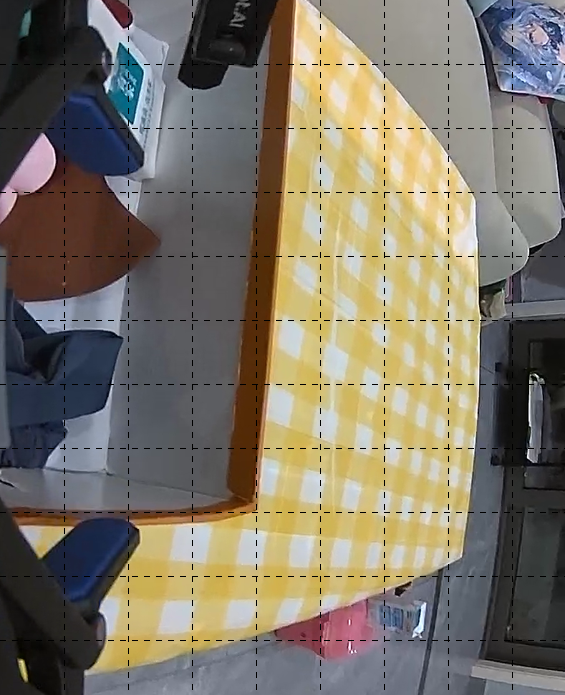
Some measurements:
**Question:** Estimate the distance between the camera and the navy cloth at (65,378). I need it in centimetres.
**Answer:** About 21.9 cm from the camera.

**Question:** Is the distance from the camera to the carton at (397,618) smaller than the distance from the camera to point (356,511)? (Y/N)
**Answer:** N

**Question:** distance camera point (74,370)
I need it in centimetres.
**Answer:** That's 22.2 cm.

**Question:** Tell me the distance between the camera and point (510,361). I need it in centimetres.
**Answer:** That's 236.1 cm.

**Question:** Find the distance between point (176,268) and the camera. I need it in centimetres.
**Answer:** 26.8 cm, roughly.

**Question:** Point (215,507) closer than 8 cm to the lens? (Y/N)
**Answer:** N

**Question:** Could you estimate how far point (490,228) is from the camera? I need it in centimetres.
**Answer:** Depth: 105.2 cm.

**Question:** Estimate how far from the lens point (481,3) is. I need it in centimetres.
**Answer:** 97.4 cm from the camera.

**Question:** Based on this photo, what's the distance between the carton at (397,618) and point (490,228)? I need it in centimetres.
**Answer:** I'd say 79.5 cm.

